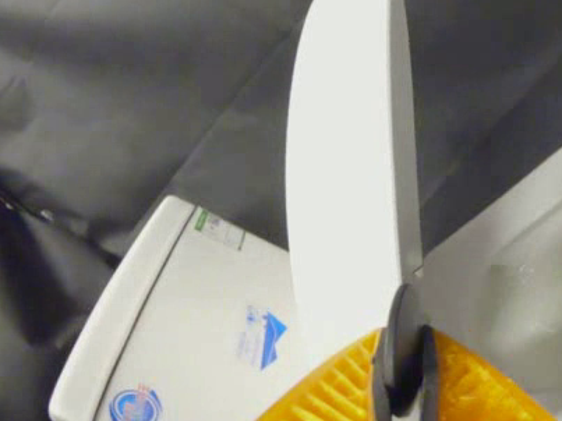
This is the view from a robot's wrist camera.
depth to the tank at [179, 331] ... 37.3 centimeters.
the black cloth wall at [207, 17] z-depth ... 60.0 centimeters.
pixel [420, 45] depth value ... 58.3 centimeters.
